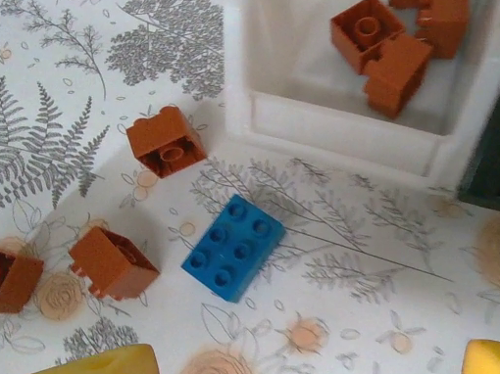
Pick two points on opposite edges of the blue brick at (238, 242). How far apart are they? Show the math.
True span ≈ 4.7 cm
Endpoints: (207, 286), (262, 210)
Apparent span = √((262 - 207)² + (286 - 210)²) = 94 px
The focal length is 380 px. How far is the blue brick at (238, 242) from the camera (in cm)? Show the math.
Depth = focal length · true span / apparent span = 380 · 4.7 / 94 = 19.0 cm
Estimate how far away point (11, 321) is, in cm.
21.6
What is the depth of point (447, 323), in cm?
19.3
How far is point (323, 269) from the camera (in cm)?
20.7
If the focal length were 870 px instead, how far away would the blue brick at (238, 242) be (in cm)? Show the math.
Depth = focal length · true span / apparent span = 870 · 4.7 / 94 = 43.5 cm
